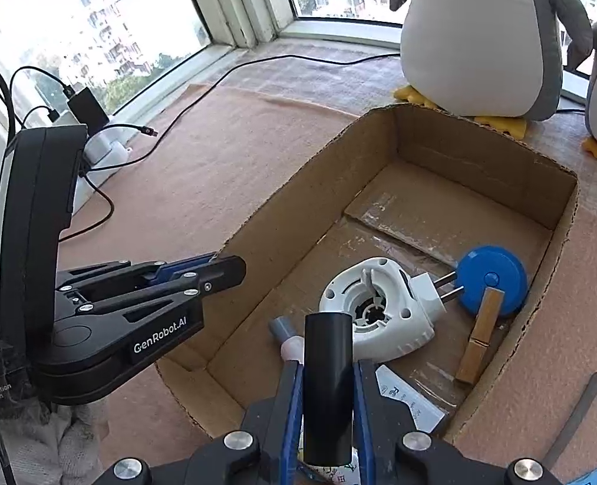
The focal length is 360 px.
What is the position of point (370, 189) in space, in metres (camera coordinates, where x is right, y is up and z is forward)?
(0.059, 0.044, 0.296)

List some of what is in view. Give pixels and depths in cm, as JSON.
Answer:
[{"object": "small tube", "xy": [284, 333], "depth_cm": 22.3}, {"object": "wooden clothespin", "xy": [479, 345], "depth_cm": 18.6}, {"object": "open cardboard box", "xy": [479, 151], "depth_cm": 24.5}, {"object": "upright black cylinder", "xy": [327, 351], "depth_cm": 11.3}]

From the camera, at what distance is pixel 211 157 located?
0.404 meters

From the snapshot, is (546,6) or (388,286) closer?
(388,286)

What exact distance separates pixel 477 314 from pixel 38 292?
230 mm

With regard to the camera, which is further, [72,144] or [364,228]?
[364,228]

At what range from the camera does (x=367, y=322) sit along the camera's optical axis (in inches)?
7.73

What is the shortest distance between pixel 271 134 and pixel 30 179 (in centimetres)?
32.0

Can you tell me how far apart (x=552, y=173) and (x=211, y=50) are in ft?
1.939

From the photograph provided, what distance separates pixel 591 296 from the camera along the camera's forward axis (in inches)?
7.72

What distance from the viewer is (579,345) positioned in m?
0.181

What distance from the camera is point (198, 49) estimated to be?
583 millimetres

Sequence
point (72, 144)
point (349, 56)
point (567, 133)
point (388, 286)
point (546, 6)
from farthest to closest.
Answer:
point (349, 56)
point (567, 133)
point (546, 6)
point (388, 286)
point (72, 144)

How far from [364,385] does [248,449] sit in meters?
0.042

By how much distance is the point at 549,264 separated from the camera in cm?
17.4

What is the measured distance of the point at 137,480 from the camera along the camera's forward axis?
0.059 meters

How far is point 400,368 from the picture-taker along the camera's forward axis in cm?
20.9

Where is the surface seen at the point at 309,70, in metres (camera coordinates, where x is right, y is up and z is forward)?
(0.011, 0.245, 0.477)
